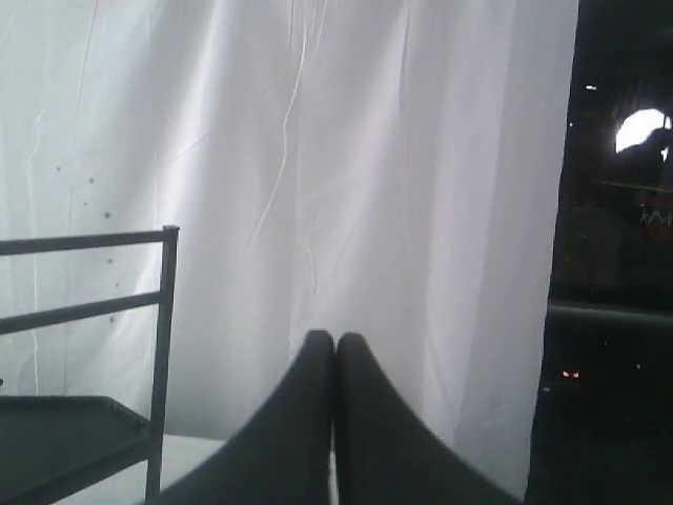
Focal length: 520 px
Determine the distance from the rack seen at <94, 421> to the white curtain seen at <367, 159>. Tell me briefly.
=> About 54.3 cm, straight-line.
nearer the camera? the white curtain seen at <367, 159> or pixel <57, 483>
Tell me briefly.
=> Pixel <57, 483>.
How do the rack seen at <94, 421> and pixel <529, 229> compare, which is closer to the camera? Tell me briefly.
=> Looks like the rack seen at <94, 421>.
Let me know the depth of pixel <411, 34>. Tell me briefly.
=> 83.1 cm or so.
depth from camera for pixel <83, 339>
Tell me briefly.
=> Maybe 90.7 cm.
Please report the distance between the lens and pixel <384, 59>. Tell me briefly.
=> The camera is 84.5 cm from pixel <384, 59>.
